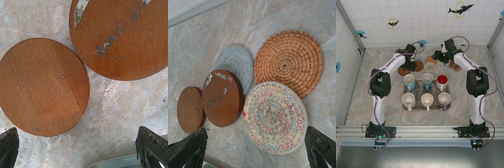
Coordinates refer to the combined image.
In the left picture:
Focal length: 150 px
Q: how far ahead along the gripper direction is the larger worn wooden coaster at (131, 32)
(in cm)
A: 6.9 cm
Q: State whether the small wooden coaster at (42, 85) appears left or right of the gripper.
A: left
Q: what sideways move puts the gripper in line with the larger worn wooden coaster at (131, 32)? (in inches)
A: 2.0 in to the right
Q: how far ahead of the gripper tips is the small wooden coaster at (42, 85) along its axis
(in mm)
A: 70 mm
